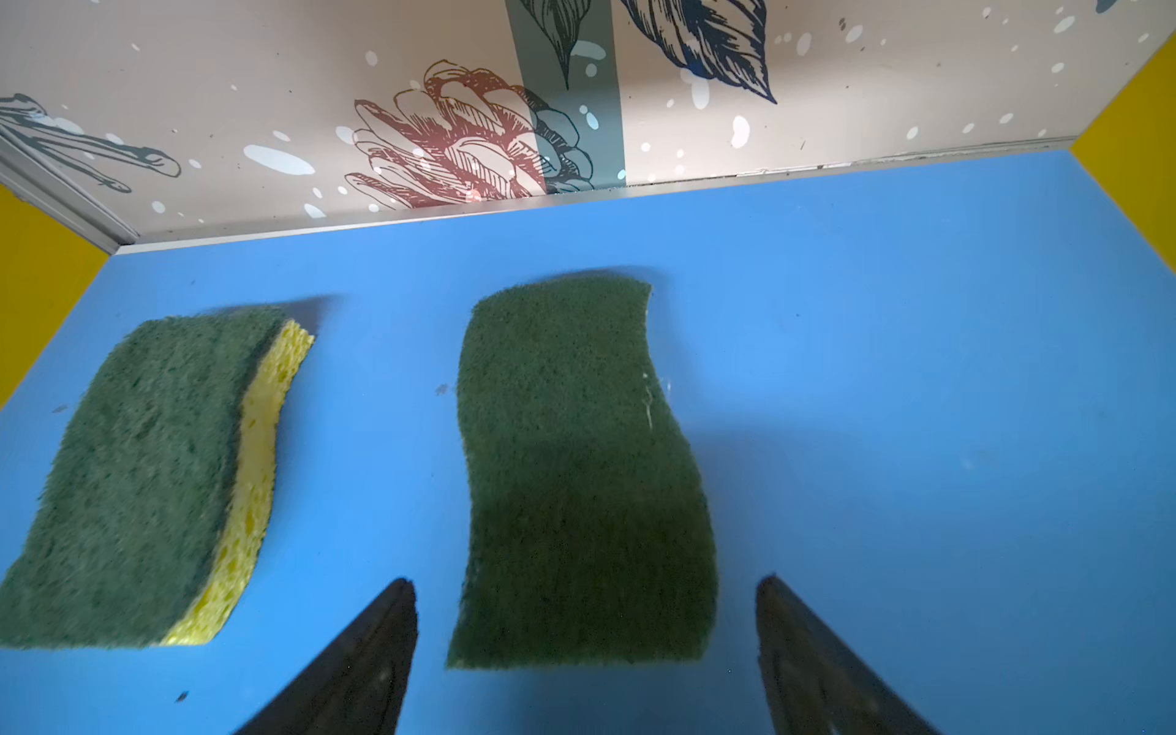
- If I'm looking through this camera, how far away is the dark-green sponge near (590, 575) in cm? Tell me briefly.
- That's 10.6 centimeters.
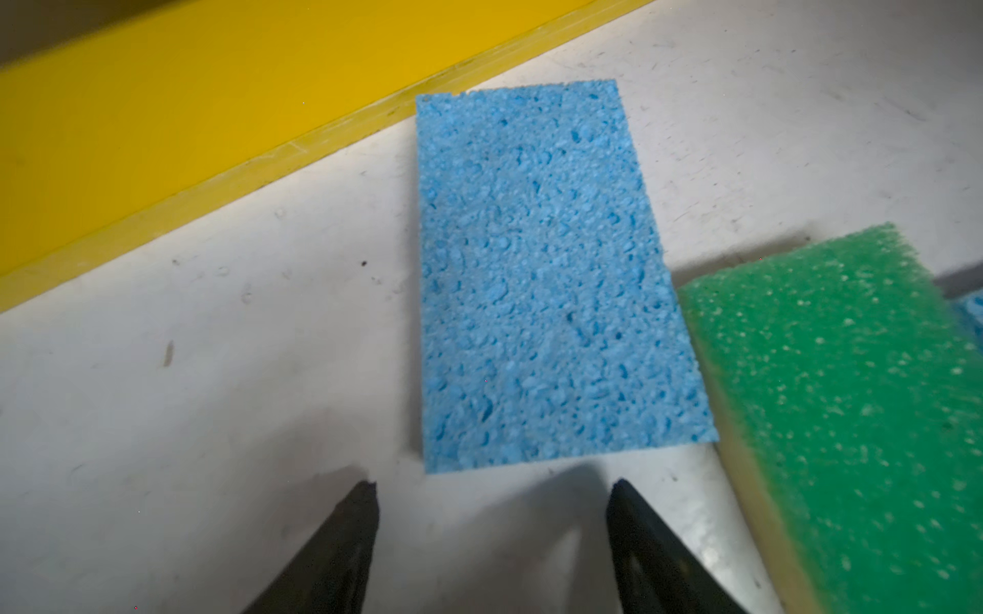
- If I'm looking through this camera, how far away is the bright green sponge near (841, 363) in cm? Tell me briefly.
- That's 8.9 centimeters.
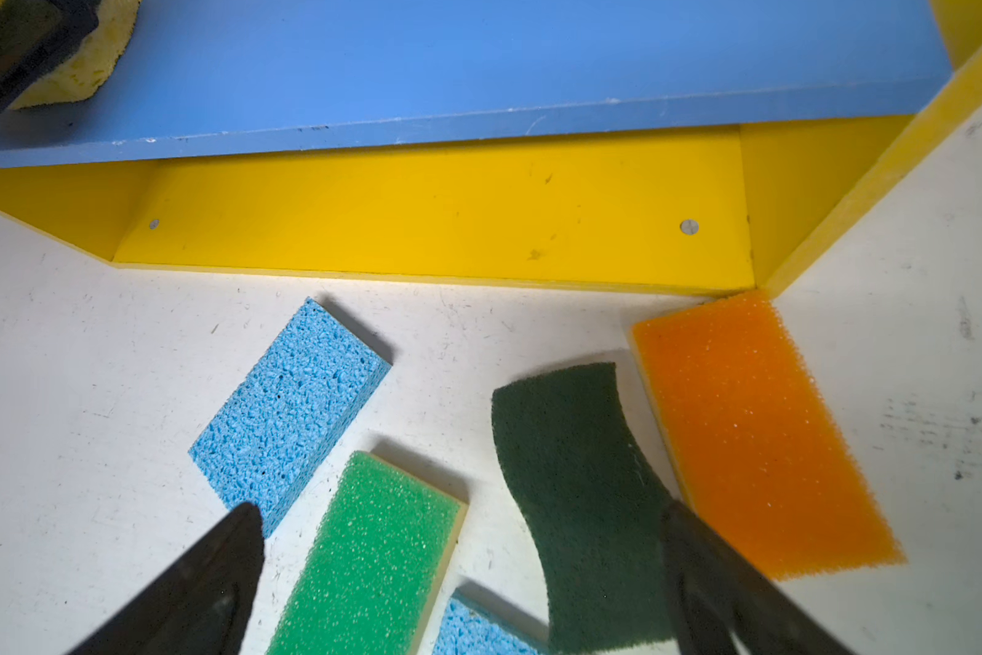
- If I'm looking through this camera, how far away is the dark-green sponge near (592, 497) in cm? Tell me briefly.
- That's 19.1 centimeters.
